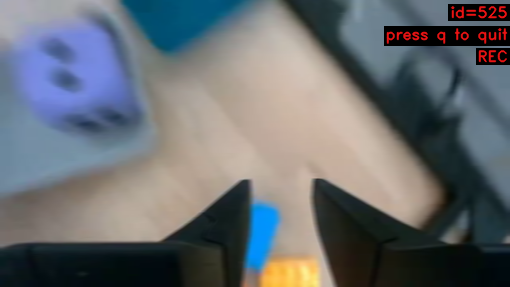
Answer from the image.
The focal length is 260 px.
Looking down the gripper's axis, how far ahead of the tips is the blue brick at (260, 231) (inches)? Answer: 4.8
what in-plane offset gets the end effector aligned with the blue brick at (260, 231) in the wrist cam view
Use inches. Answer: left: 0.2 and down: 4.7
